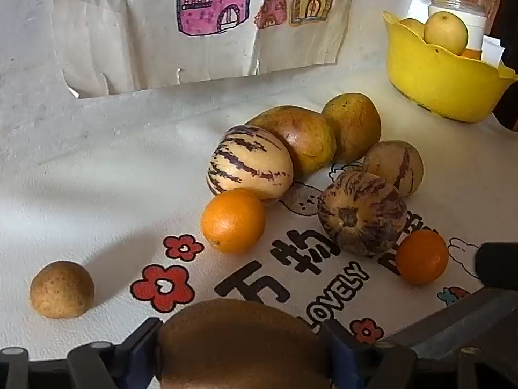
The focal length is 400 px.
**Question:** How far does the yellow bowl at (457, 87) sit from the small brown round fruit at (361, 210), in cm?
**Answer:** It's about 33.4 centimetres.

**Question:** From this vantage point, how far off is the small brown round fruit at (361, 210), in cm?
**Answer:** It's 21.6 centimetres away.

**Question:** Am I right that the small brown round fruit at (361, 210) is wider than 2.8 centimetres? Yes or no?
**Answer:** yes

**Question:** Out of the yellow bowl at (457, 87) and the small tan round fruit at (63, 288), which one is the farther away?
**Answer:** The yellow bowl.

